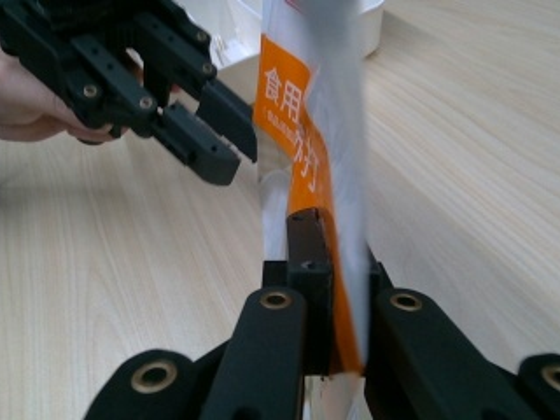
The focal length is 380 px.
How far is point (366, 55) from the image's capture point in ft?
1.201

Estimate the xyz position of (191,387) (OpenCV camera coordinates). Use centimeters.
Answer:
(-1.2, 2.5, 5.3)

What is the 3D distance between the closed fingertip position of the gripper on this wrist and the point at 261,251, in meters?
0.139

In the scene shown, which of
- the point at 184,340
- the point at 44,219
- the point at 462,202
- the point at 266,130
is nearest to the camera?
the point at 266,130

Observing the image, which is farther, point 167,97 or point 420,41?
point 420,41

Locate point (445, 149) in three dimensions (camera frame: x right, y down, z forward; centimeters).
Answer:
(12.1, -4.4, 27.7)

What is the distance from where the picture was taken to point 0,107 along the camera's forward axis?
0.214 meters

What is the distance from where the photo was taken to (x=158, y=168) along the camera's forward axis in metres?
0.321

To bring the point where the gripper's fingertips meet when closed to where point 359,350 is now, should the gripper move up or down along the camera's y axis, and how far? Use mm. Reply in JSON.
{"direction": "down", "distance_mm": 20}

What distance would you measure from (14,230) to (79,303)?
0.358ft

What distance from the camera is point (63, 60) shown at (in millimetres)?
163

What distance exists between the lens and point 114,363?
8.51 inches

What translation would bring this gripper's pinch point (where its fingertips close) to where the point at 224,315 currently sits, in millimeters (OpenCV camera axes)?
(-41, 56, 111)

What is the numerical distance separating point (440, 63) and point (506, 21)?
98 mm

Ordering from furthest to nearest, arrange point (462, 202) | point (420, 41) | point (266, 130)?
point (420, 41)
point (462, 202)
point (266, 130)

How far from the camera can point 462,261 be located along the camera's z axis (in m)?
0.218

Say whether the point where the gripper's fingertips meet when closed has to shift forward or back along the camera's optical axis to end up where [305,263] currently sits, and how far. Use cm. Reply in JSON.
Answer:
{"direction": "back", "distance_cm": 3.2}

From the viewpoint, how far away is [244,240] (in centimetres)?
25.6

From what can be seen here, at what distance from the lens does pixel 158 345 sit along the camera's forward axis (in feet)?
0.716

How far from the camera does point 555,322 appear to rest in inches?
7.44

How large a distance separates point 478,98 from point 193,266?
0.259 meters

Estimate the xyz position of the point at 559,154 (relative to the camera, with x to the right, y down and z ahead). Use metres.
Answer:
(0.189, -0.037, 0.256)

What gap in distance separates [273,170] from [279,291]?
0.094 metres

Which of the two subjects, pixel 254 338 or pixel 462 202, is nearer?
pixel 254 338

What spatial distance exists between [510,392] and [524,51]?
383 mm

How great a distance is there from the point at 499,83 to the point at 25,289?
0.398 metres

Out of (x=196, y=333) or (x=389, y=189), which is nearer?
(x=196, y=333)
